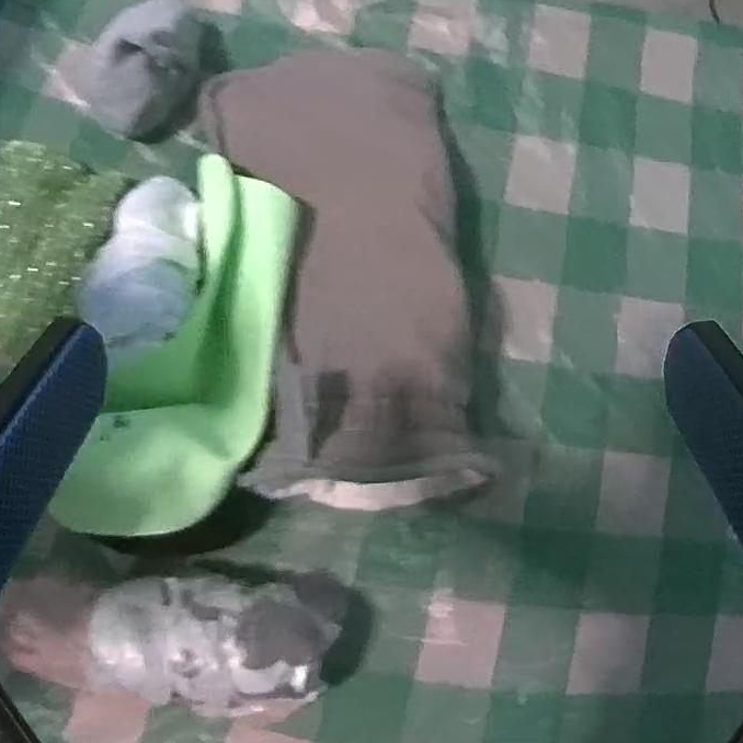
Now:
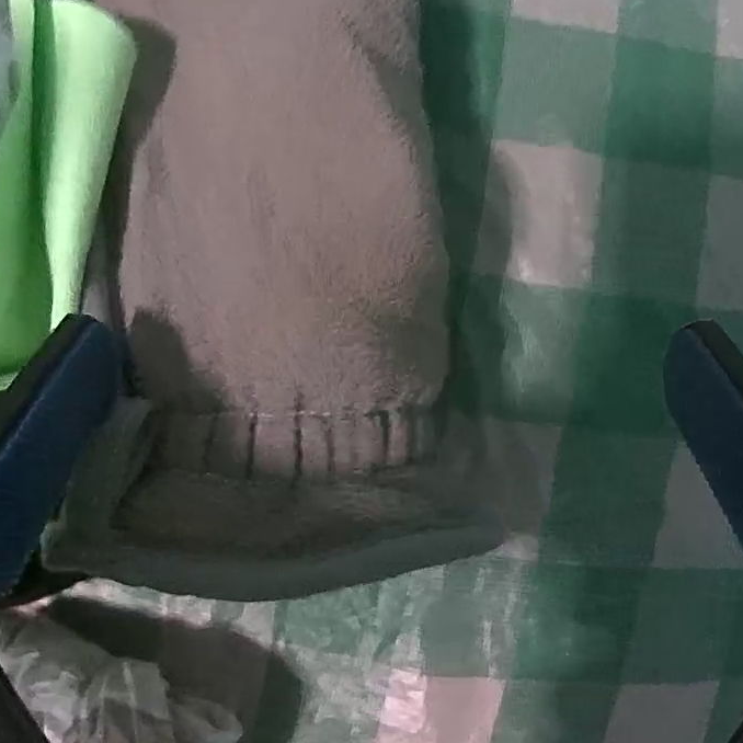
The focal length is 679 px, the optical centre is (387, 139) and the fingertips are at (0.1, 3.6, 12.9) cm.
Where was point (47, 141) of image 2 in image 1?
[241, 265]
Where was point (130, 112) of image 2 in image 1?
[296, 252]
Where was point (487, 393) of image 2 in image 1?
[488, 420]
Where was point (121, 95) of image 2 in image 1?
[292, 242]
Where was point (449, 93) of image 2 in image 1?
[469, 247]
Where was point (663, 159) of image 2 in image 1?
[595, 288]
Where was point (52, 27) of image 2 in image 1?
[243, 197]
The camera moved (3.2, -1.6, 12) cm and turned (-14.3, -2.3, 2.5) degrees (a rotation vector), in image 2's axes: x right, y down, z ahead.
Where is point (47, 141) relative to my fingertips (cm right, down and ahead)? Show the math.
Same point in image 1: (241, 265)
Lens distortion: too large to triangulate
Depth by eye ≈ 13.5 cm
Right of the camera ≈ -7.4 cm
Down from the camera ≈ 0.1 cm
Offset = (right, down, depth) - fingertips = (-7.4, 0.1, 13.5) - (0.1, 3.6, 12.9) = (-7.5, -3.5, 0.6) cm
Would the fingertips close on that exact spot? no
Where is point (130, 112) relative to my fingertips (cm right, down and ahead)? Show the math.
Same point in image 1: (296, 252)
Lens distortion: small
With the camera's turn undone = (296, 252) rotated by (14.3, 2.3, -2.5) degrees = (326, 84)
Parallax in x = 326 - 130 = 196 px
Pixels from centre = 326 - 387 = -61 px
Depth = (focal length · move right - pixels from centre · move ahead) / parallax = (679 · 3.2 - (-61) · 12) / 196 = (2172.8 - (-732)) / 196 = 2904.8 / 196 = 14.8 cm
Right of the camera ≈ -5.9 cm
Down from the camera ≈ -0.6 cm
Offset = (right, down, depth) - fingertips = (-5.9, -0.6, 14.8) - (0.1, 3.6, 12.9) = (-6.0, -4.2, 1.9) cm
Would the fingertips close on that exact spot? no
